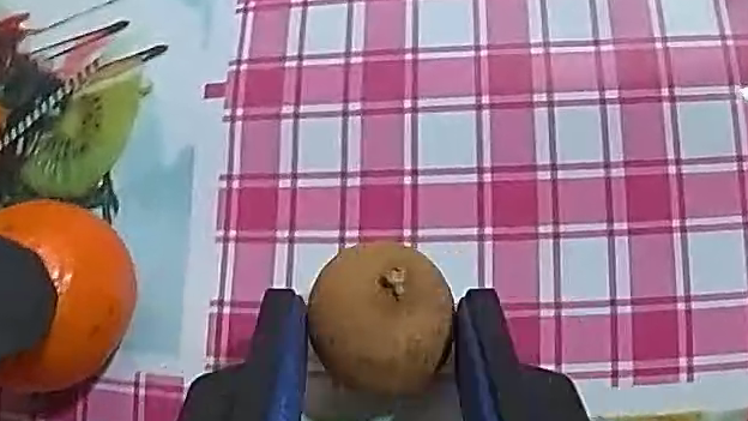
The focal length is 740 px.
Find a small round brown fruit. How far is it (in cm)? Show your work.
Pixel: (378, 302)
Endpoints: (380, 242), (380, 394)
Apparent span = 394 - 242 = 152 px
True span ~ 2.5 cm
Depth = focal length * true span / apparent span = 740 * 2.5 / 152 = 12.2 cm
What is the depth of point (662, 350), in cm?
12.3
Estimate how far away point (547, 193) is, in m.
0.14
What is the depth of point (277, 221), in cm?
14.7
